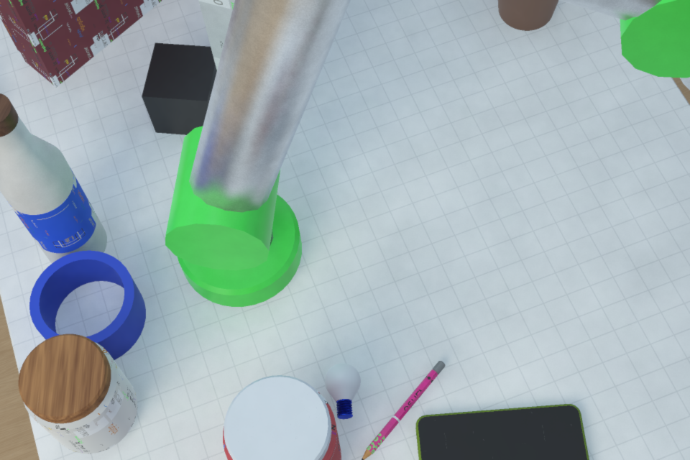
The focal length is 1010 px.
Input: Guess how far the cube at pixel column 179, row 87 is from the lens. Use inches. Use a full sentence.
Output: The cube at pixel column 179, row 87 has a depth from the camera of 38.4 inches.
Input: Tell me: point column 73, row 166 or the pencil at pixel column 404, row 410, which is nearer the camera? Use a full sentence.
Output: Comparing point column 73, row 166 and the pencil at pixel column 404, row 410, the smaller distance from the camera belongs to the pencil at pixel column 404, row 410.
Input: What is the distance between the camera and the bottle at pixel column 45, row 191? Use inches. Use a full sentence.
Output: The depth at the bottle at pixel column 45, row 191 is 33.0 inches.
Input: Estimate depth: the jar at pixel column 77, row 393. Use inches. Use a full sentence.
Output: The depth of the jar at pixel column 77, row 393 is 31.5 inches.
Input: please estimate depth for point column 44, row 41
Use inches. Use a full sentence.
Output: The camera sees point column 44, row 41 at a depth of 39.5 inches.
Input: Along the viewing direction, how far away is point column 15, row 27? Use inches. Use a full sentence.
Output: From the lens, point column 15, row 27 is about 39.4 inches away.
